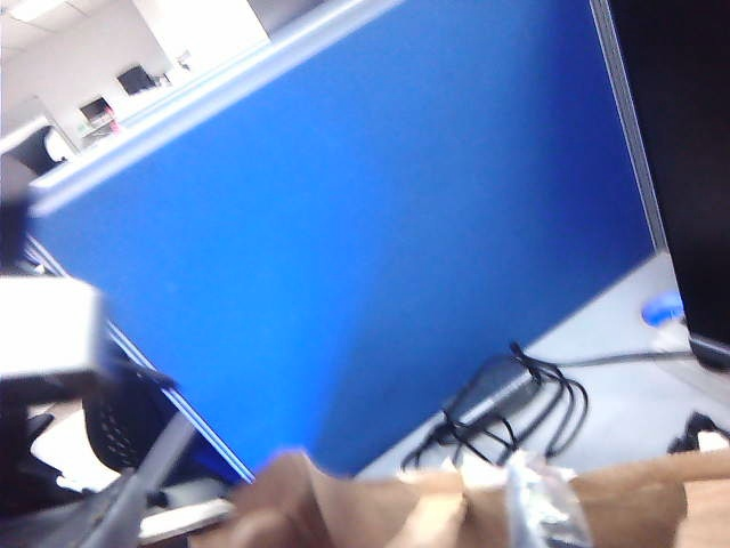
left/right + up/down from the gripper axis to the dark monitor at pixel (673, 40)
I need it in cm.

Move 16 cm right and 4 cm up.

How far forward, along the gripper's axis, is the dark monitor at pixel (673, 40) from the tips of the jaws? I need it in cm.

23 cm forward.

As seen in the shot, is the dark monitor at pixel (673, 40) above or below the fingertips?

The dark monitor at pixel (673, 40) appears above the fingertips in the shot.

